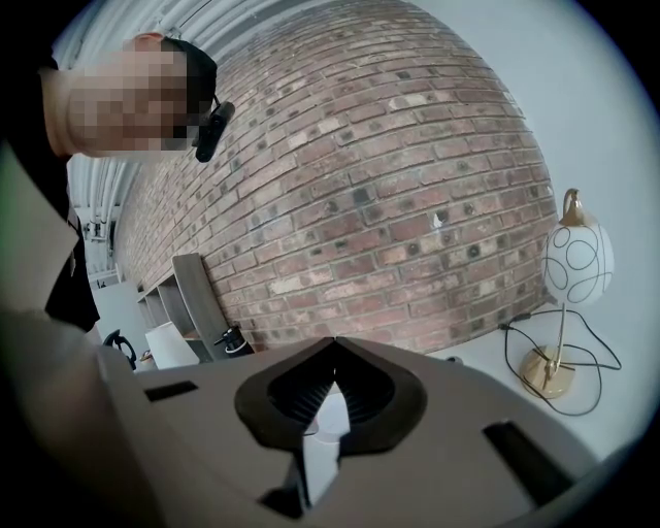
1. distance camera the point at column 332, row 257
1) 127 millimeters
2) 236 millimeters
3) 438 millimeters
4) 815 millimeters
3
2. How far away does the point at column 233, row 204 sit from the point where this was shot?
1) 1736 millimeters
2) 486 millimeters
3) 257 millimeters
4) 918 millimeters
2
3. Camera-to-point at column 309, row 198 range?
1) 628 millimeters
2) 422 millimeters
2
